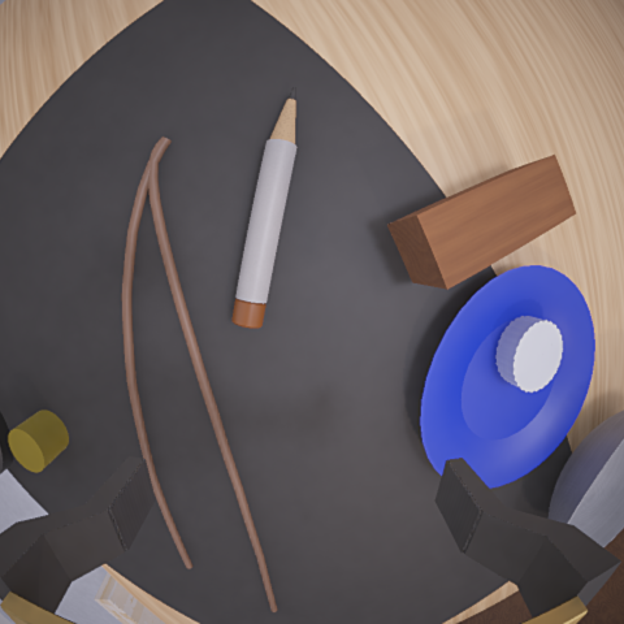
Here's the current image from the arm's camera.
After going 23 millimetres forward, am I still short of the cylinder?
Yes
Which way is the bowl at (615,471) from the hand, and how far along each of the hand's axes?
361 millimetres right, 133 millimetres down and 93 millimetres forward to get there.
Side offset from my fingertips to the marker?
Roughly 16 millimetres left for the marker.
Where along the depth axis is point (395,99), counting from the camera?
Looks like 168 millimetres.
